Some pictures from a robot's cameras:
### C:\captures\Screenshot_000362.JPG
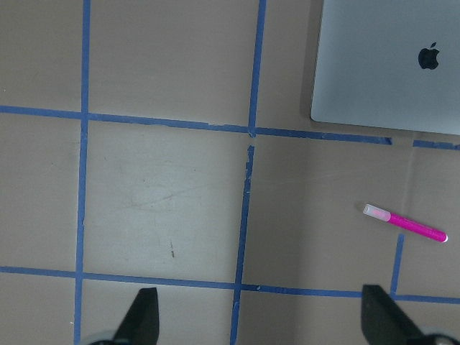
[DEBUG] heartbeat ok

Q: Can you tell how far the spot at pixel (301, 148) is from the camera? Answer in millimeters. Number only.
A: 483
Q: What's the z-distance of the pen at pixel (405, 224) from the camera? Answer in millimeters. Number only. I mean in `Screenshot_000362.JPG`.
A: 492
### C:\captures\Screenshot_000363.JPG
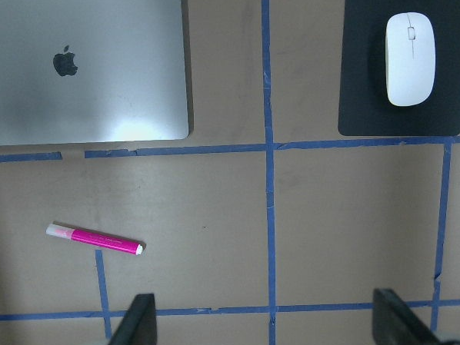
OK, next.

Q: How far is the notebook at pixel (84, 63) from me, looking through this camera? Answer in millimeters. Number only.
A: 456
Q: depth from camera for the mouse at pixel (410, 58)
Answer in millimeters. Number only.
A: 428
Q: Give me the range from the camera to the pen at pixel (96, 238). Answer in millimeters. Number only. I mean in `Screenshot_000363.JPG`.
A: 503
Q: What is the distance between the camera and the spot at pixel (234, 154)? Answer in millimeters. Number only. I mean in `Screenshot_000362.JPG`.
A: 482
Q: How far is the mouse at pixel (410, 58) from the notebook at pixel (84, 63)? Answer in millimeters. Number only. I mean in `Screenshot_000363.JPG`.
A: 408
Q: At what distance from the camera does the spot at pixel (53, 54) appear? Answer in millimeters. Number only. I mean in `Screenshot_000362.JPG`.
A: 459
